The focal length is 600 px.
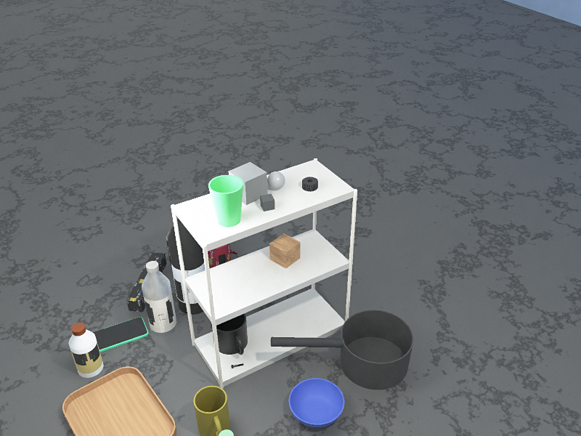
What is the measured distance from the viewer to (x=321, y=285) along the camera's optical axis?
168.7 centimetres

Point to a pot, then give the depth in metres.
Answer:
[368,344], 1.500 metres

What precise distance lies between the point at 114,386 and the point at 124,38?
8.064ft

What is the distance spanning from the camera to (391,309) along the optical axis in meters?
1.605

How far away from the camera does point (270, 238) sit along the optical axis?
1.862 m

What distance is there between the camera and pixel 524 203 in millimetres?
2008

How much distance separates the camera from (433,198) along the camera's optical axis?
6.683 feet

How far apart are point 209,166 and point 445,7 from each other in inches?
91.09

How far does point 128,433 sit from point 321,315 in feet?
1.815

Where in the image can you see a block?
(285, 251)

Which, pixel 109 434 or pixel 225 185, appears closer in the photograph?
pixel 225 185

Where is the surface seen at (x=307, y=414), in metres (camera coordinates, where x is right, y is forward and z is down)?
(0.038, 1.336, 0.440)

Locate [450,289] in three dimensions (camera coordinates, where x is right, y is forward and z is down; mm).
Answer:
(448, 1668, 200)

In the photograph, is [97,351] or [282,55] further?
[282,55]

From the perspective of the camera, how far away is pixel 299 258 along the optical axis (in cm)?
143.3

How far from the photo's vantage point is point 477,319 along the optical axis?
5.164 feet

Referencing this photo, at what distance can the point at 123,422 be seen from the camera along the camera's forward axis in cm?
132.4

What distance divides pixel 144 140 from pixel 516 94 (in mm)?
1664

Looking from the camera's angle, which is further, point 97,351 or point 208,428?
point 97,351
